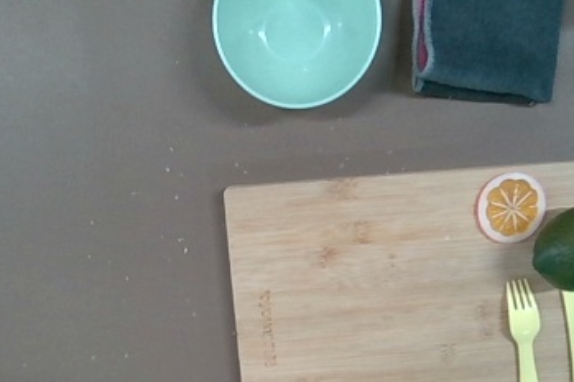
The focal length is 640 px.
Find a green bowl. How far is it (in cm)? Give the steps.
Position in the image: (296, 20)
Edge pixels: (212, 18), (380, 18)
Span in the image = 380 - 212 = 168 px
Physical span ≈ 12.0 cm
Depth = focal length * physical span / span in the image = 640 * 12.0 / 168 = 45.7 cm
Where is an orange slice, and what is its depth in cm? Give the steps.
Position in the image: (512, 201)
Edge pixels: (511, 173), (511, 242)
Span in the image = 242 - 173 = 69 px
Physical span ≈ 5.7 cm
Depth = focal length * physical span / span in the image = 640 * 5.7 / 69 = 52.9 cm
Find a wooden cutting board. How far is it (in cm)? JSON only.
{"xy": [372, 335], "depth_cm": 54.9}
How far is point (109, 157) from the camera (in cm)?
52.3
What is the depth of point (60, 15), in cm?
49.8
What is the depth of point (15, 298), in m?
0.549
